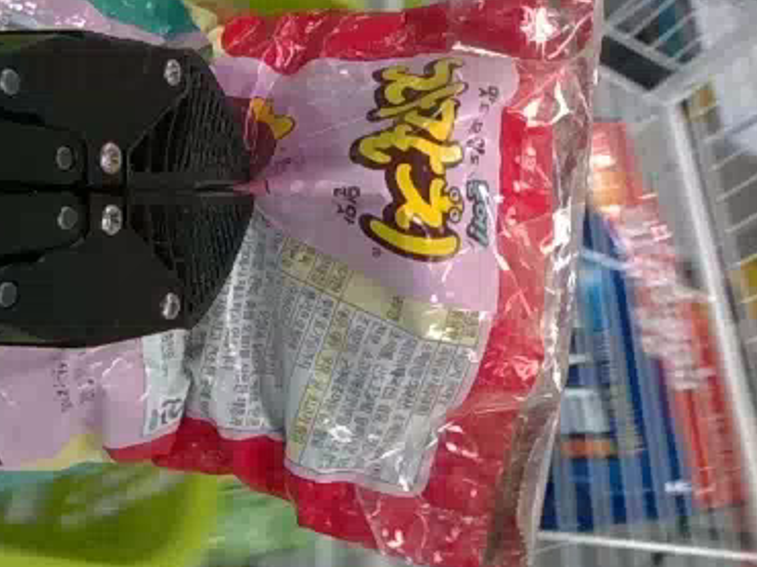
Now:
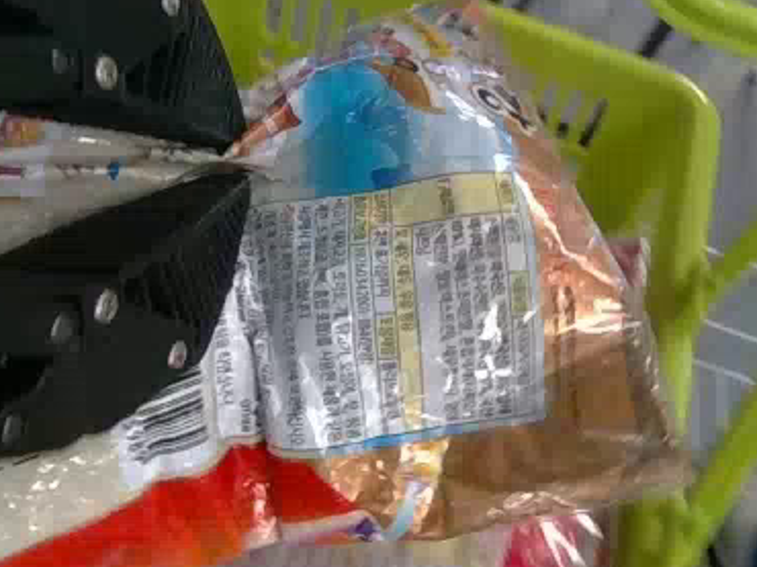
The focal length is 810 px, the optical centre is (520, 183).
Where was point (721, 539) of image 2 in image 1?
hidden
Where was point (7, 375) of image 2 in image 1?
on the gripper
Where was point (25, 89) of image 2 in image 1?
on the gripper
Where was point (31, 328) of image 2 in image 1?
on the gripper
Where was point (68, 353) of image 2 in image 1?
on the gripper
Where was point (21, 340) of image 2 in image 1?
on the gripper
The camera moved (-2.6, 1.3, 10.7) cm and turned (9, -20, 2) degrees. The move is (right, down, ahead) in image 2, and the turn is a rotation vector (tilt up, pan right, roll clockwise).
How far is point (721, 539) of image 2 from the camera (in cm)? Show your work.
Same point in image 1: hidden, so can't triangulate
Estimated depth ≈ 44.0 cm
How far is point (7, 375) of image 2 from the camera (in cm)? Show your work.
Same point in image 1: it moves with the camera, so can't triangulate
Estimated depth ≈ 11.5 cm
